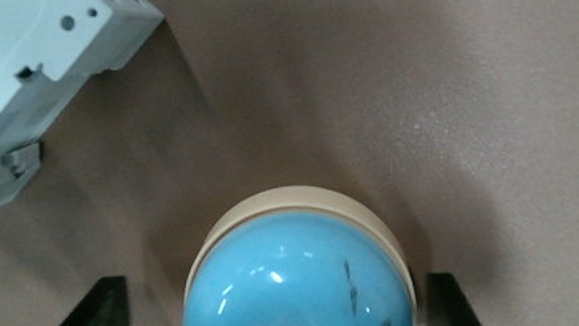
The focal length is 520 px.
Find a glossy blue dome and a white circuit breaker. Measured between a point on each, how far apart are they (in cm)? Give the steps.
Glossy blue dome: pixel (291, 277), depth ≈ 11.5 cm
White circuit breaker: pixel (8, 7), depth ≈ 10.8 cm
Offset in the image plane ≈ 8.4 cm
Depth offset = 11.5 - 10.8 = 0.7 cm
Distance = √(offset in the image plane² + depth offset²) = √(8.4² + 0.7²) = 8.4 cm
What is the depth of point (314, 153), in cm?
14.4
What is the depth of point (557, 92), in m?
0.140
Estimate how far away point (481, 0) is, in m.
0.138
